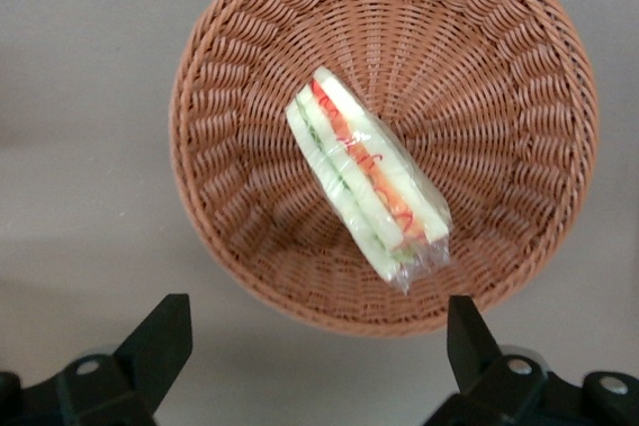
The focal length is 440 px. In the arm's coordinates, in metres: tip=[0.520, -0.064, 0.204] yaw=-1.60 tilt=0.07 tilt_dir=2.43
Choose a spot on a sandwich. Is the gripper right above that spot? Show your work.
Sandwich: pixel (366, 177)
Spot straight below the gripper: (341, 211)
Error right in the picture ≈ 0.014 m
Error up in the picture ≈ 0.020 m
Picture right, in the arm's axes = (cos(yaw), sin(yaw)) = (cos(-1.60), sin(-1.60)) = (-0.029, -1.000)
Picture up, in the arm's axes = (-sin(yaw), cos(yaw)) = (1.000, -0.029)
Move = error right · picture right + error up · picture up = 0.014 · (-0.029, -1.000) + 0.020 · (1.000, -0.029) = (0.020, -0.015) m
Goal = tip + move = (0.520, -0.064) + (0.020, -0.015) = (0.540, -0.079) m
Length of the move = √(0.020² + (-0.015)²) = 0.025 m
Lined up (within 0.02 m)? 0.025 ≥ 0.02, so no
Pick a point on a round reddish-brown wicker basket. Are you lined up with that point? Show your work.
Round reddish-brown wicker basket: pixel (498, 55)
Spot straight below the gripper: (341, 211)
Error right in the picture ≈ 0.112 m
Error up in the picture ≈ 0.092 m
Picture right, in the arm's axes = (cos(yaw), sin(yaw)) = (cos(-1.60), sin(-1.60)) = (-0.029, -1.000)
Picture up, in the arm's axes = (-sin(yaw), cos(yaw)) = (1.000, -0.029)
Move = error right · picture right + error up · picture up = 0.112 · (-0.029, -1.000) + 0.092 · (1.000, -0.029) = (0.089, -0.115) m
Goal = tip + move = (0.520, -0.064) + (0.089, -0.115) = (0.609, -0.179) m
Length of the move = √(0.089² + (-0.115)²) = 0.145 m
Lined up (within 0.02 m)? 0.145 ≥ 0.02, so no
